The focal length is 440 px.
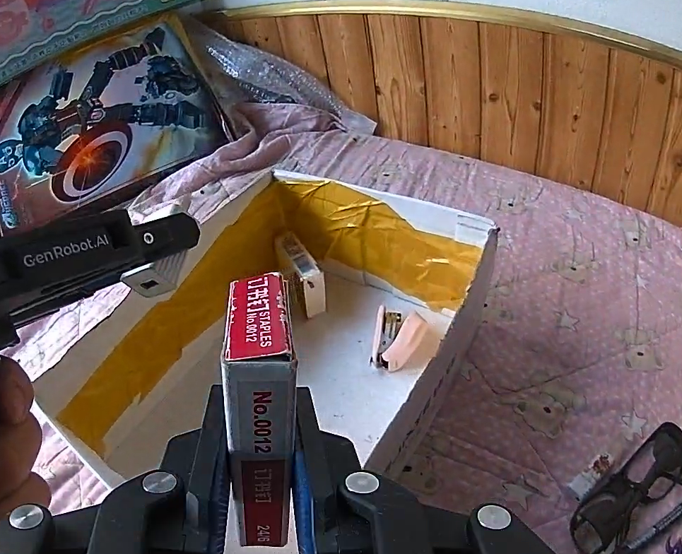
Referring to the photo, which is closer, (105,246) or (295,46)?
(105,246)

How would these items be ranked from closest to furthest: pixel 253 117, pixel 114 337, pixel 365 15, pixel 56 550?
pixel 56 550, pixel 114 337, pixel 365 15, pixel 253 117

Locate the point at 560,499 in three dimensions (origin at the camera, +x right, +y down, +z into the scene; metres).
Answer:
(0.177, 0.165, 0.272)

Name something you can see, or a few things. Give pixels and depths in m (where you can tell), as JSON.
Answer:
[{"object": "white box", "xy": [442, 366]}, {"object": "stapler", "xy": [403, 341], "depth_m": 0.374}, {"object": "small carton", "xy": [301, 270], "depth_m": 0.404}]

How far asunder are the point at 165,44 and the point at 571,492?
85.2cm

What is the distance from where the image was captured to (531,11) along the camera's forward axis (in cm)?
44.9

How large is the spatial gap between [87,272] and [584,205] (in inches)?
23.01

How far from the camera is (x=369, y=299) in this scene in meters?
0.44

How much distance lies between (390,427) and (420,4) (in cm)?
56.7

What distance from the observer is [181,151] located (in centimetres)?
65.1

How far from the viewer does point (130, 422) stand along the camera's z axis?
1.108ft

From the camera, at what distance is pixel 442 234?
0.36 m

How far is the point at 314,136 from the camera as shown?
70.3cm

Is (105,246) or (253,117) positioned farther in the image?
(253,117)

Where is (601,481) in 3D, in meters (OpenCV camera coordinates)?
(0.213, 0.153, 0.270)

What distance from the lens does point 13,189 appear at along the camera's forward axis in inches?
22.40

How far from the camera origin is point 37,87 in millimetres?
591

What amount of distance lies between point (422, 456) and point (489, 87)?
1.615ft
